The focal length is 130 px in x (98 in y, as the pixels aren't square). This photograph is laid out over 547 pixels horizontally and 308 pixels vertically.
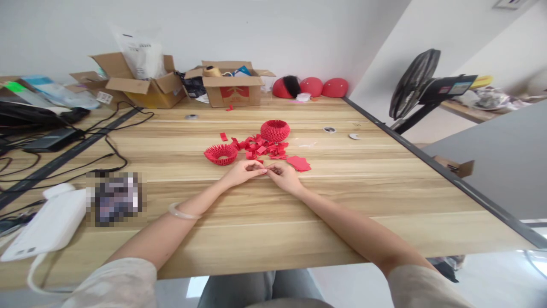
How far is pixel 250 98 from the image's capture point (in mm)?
684

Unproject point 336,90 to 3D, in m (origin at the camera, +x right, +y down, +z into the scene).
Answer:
(0.436, -0.558, 0.845)

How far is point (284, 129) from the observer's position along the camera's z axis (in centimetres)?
44.2

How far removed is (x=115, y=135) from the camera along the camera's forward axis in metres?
0.489

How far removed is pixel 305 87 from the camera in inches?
32.88

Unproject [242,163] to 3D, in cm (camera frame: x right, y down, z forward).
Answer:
(-6.5, 2.2, 33.8)

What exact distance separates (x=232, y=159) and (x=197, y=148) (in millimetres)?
176

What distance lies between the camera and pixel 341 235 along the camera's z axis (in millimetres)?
264

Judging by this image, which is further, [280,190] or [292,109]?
[292,109]

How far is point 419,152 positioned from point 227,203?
0.720 m

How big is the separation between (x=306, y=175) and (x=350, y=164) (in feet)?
0.556

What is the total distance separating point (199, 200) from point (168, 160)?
0.810ft

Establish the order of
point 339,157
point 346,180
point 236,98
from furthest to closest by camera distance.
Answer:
1. point 236,98
2. point 339,157
3. point 346,180

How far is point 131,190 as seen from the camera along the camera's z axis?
0.345 meters

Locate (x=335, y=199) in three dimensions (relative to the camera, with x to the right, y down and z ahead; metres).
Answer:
(0.172, 0.144, 0.339)

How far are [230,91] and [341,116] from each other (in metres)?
0.583

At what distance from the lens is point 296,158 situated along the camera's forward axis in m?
0.436

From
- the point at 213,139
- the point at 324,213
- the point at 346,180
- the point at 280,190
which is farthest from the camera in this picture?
the point at 213,139

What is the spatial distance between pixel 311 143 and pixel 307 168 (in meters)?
0.143

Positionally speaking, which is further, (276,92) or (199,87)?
(276,92)

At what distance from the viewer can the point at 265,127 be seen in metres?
0.442

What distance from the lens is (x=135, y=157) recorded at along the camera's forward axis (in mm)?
420

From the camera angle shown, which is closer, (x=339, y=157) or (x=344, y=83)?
(x=339, y=157)
